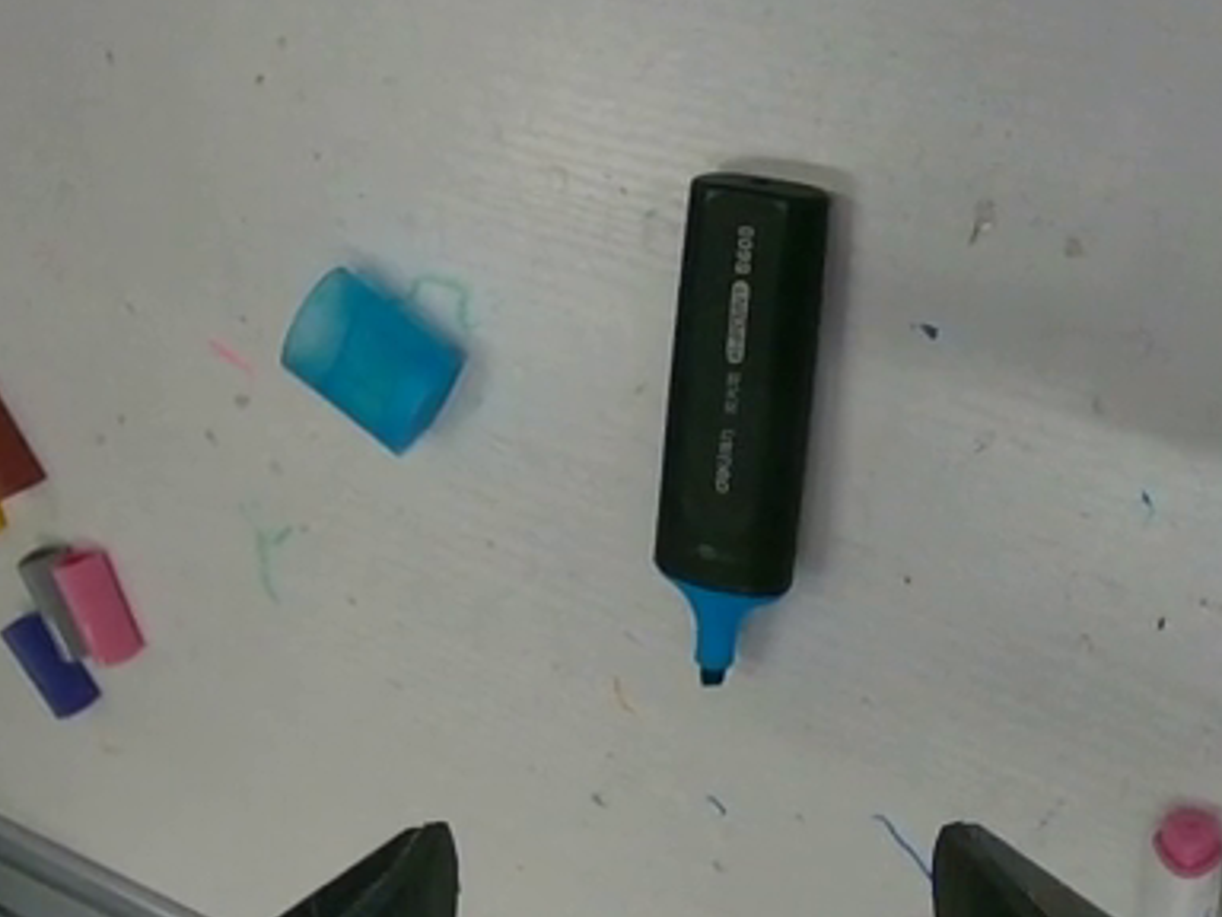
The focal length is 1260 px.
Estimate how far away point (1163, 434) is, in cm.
20.6
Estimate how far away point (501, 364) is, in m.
0.251
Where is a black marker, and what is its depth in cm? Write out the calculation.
Position in the image: (746, 355)
Endpoints: (666, 422), (805, 436)
Size in the image = sqrt((805 - 666)**2 + (436 - 422)**2) = 140 px
Actual size ~ 2.5 cm
Distance = focal length * actual size / size in the image = 1260 * 2.5 / 140 = 22.5 cm
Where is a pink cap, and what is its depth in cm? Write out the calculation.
Position in the image: (87, 581)
Endpoints: (76, 556), (123, 660)
Size in the image = sqrt((123 - 76)**2 + (660 - 556)**2) = 114 px
Actual size ~ 3.1 cm
Distance = focal length * actual size / size in the image = 1260 * 3.1 / 114 = 34.3 cm
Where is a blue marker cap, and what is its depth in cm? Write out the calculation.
Position in the image: (364, 348)
Endpoints: (303, 306), (441, 409)
Size in the image = sqrt((441 - 303)**2 + (409 - 306)**2) = 172 px
Actual size ~ 3.3 cm
Distance = focal length * actual size / size in the image = 1260 * 3.3 / 172 = 24.2 cm
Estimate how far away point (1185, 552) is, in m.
0.214
